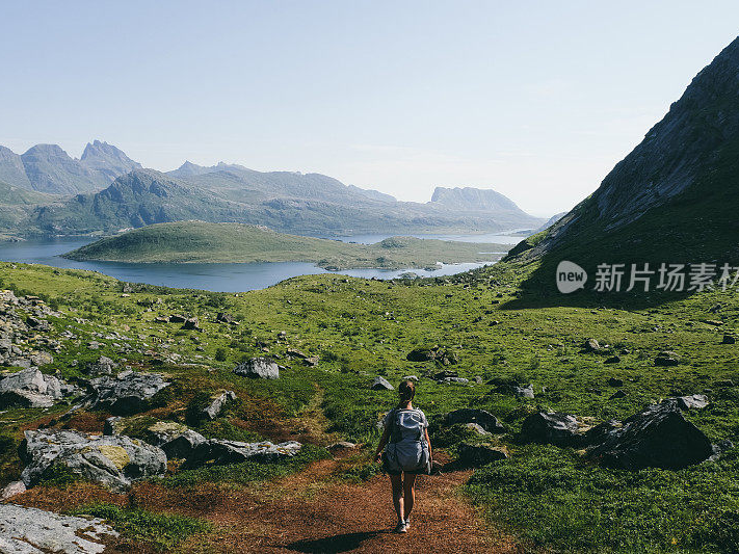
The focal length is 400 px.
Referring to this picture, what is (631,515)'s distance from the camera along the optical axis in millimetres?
11917

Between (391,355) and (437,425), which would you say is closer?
(437,425)

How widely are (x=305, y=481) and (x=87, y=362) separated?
2640cm

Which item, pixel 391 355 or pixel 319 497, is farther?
pixel 391 355

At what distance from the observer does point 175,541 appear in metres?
11.5

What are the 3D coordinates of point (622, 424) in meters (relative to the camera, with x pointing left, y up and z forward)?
(-11.61, -6.80, 18.47)

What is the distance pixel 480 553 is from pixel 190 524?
8.82 meters

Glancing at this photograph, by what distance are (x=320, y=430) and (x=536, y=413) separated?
1261cm

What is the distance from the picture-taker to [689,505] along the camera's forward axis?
11.9 metres

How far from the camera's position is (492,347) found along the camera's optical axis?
48.6m

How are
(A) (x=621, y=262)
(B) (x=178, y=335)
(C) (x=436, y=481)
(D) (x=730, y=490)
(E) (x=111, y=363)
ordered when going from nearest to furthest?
(D) (x=730, y=490) < (C) (x=436, y=481) < (E) (x=111, y=363) < (B) (x=178, y=335) < (A) (x=621, y=262)

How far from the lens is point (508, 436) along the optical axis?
814 inches

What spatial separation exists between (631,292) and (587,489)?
212 ft

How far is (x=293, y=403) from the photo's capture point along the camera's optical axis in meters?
28.8

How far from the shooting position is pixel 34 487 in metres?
14.1

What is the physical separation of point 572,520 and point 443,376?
83.9 ft

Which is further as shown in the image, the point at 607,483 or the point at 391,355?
the point at 391,355

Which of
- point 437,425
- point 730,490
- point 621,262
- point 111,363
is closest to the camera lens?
point 730,490

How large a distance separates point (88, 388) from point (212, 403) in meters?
12.1

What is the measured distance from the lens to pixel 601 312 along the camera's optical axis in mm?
61047

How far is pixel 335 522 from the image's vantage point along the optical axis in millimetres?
13193

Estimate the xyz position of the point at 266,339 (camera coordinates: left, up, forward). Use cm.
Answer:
(1290, -786, 5054)

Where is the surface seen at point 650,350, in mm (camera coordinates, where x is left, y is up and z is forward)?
(-27210, -7187, 38951)
